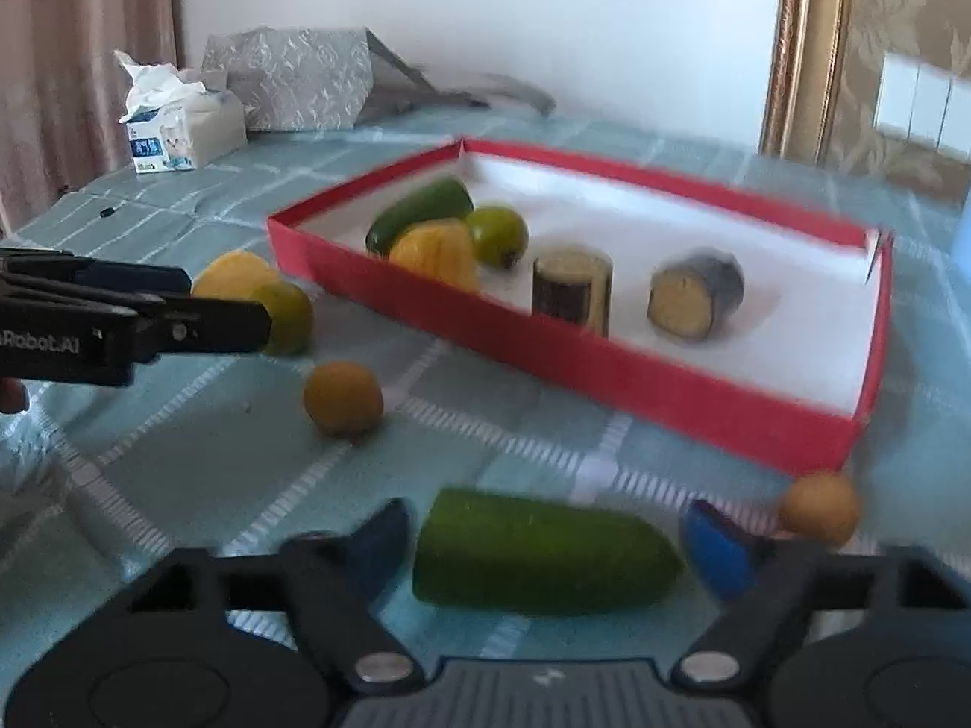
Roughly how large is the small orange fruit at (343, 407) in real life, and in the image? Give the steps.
Actual size ≈ 2.9 cm
Edges: (343, 360), (343, 438)
Size in the image = 438 - 360 = 78 px
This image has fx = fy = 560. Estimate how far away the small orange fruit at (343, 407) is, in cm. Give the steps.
Distance from the camera = focal length * actual size / size in the image = 560 * 2.9 / 78 = 20.8 cm
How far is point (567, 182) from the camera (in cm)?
38.0
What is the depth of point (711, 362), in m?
0.239
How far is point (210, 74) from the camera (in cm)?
50.9
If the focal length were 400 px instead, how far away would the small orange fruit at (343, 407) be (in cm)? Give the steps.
Distance from the camera = focal length * actual size / size in the image = 400 * 2.9 / 78 = 14.9 cm
